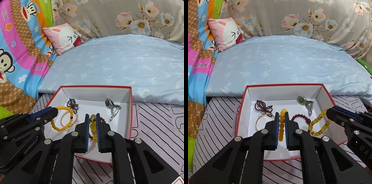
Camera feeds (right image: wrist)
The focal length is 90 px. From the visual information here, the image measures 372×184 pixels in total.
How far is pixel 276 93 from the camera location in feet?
0.83

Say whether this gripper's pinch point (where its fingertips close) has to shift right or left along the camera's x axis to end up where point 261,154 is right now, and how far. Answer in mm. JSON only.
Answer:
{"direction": "left", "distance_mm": 16}

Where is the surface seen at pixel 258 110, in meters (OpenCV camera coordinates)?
(-0.063, 0.055, 0.240)

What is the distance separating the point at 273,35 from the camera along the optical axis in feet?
2.62

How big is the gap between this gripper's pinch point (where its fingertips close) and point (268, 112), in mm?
113

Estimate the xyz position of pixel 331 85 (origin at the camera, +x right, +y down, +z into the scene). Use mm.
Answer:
(192, -24, 283)

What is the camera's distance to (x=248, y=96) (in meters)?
0.23

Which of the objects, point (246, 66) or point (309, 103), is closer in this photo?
point (309, 103)

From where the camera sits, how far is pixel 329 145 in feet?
0.17

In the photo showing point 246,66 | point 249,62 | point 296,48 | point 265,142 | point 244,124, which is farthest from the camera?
point 296,48

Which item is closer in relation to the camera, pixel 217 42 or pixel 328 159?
pixel 328 159

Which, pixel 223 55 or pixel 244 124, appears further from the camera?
pixel 223 55

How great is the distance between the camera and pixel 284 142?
7.15 inches

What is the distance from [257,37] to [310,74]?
711 mm

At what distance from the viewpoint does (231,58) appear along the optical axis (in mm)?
414

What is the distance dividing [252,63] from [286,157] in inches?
14.63

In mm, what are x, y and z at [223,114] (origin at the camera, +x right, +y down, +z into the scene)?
(-173, 69, 220)

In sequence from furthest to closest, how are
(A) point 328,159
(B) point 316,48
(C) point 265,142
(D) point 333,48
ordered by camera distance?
(D) point 333,48 → (B) point 316,48 → (C) point 265,142 → (A) point 328,159

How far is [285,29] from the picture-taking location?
2.478ft

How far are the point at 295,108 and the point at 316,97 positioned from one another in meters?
0.09

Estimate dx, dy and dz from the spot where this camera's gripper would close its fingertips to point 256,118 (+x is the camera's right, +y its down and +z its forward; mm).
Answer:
(-66, 37, 93)

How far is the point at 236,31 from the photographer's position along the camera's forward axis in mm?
595

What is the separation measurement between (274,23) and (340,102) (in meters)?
0.90

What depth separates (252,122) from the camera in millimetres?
214

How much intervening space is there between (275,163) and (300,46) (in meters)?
0.72

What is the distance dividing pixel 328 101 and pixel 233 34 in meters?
0.84

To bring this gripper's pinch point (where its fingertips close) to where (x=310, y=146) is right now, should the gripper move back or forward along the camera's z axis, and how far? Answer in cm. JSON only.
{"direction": "back", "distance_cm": 7.4}
